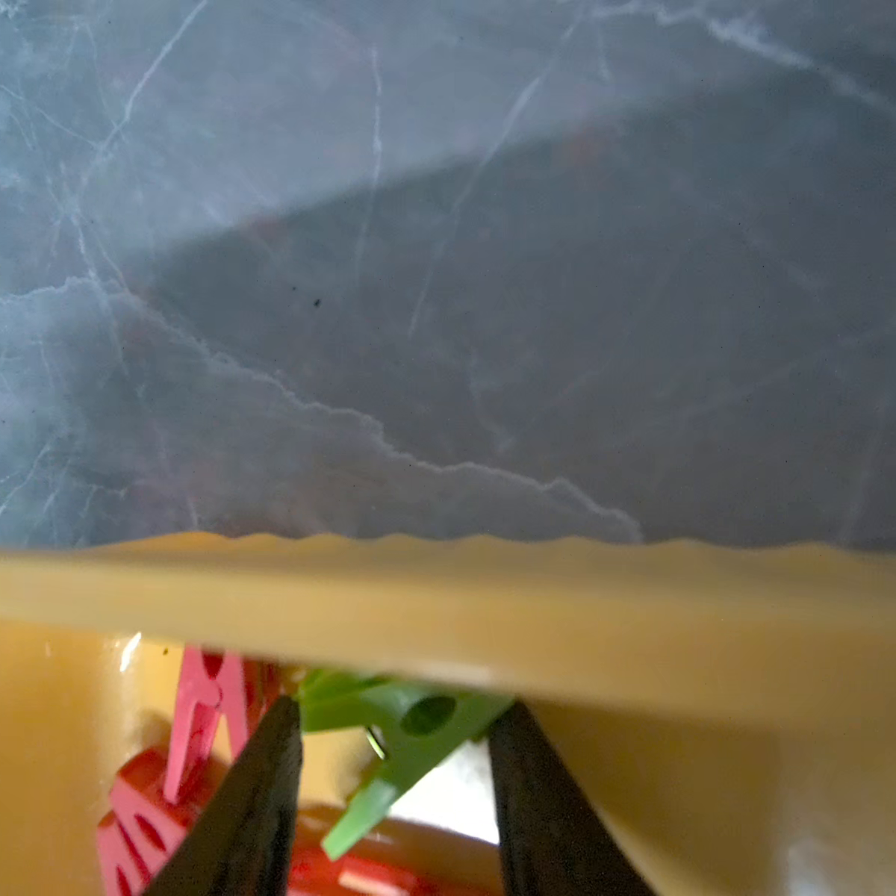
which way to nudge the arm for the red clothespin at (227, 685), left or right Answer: left
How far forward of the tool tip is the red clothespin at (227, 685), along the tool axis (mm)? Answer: ~11 millimeters
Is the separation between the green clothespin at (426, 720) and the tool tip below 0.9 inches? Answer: yes
